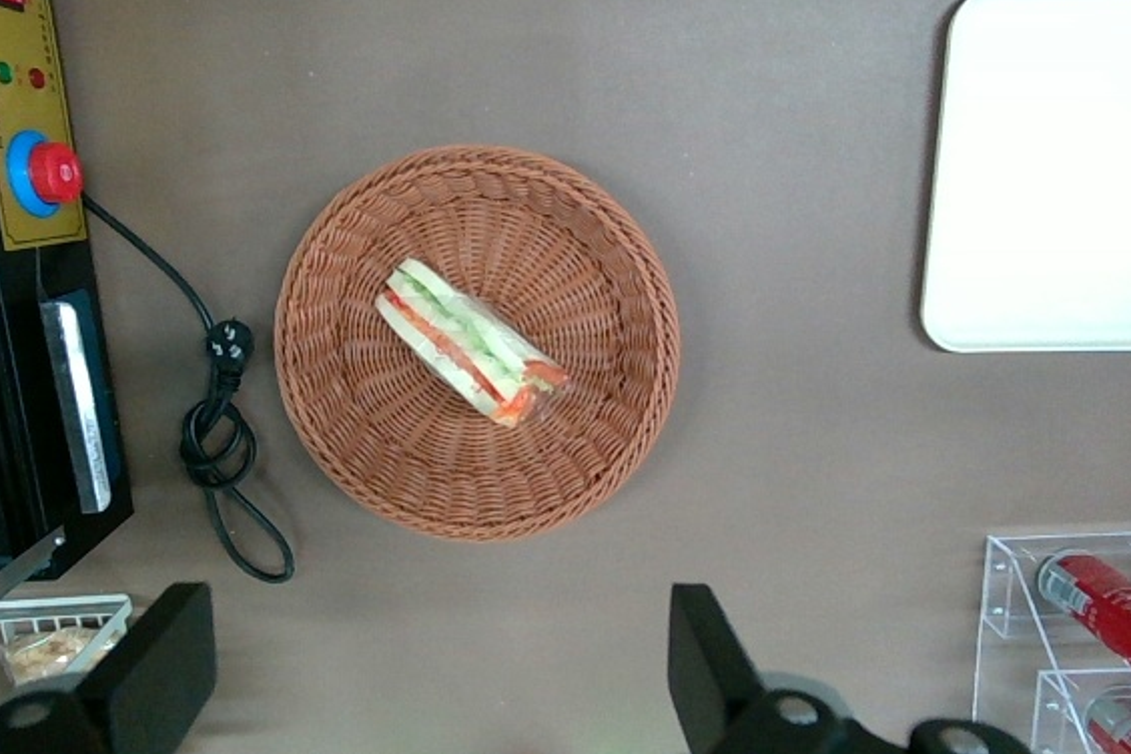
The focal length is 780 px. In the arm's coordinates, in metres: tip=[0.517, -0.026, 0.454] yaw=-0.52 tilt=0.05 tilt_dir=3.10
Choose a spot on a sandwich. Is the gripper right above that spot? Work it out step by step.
Sandwich: pixel (468, 343)
Spot straight below the gripper: (514, 305)
Offset right in the image ≈ -0.028 m
Offset up in the image ≈ -0.014 m
Image right, in the arm's axes = (cos(yaw), sin(yaw)) = (cos(-0.52), sin(-0.52)) = (0.868, -0.497)
Image up, in the arm's axes = (-sin(yaw), cos(yaw)) = (0.497, 0.868)
Move = offset right · image right + offset up · image up = -0.028 · (0.868, -0.497) + (-0.014) · (0.497, 0.868) = (-0.031, 0.002) m
Target = tip + move = (0.517, -0.026) + (-0.031, 0.002) = (0.486, -0.024) m
Distance to move = √((-0.031)² + 0.002²) = 0.031 m
Lined up (within 0.02 m)? 0.031 ≥ 0.02, so no
